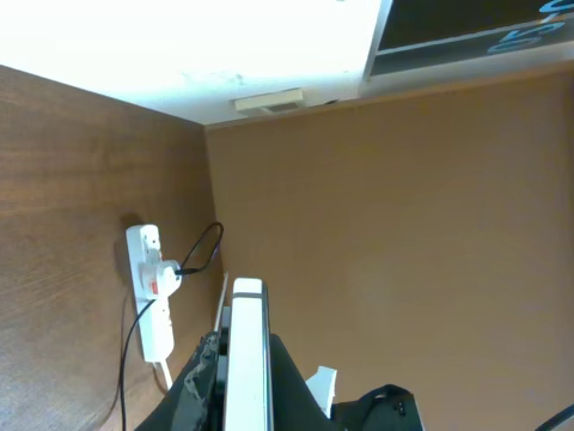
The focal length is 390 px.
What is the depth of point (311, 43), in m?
0.450
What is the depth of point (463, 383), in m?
0.847
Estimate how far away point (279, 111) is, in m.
0.808
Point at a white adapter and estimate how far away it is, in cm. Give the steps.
Position in the image: (153, 271)
Opposite edges: (149, 224), (167, 357)
Size in pixels = sqrt((167 - 149)^2 + (357 - 224)^2) = 134 px
True size: about 20.7 cm
Depth = focal length * true size / size in pixels = 390 * 20.7 / 134 = 60.2 cm
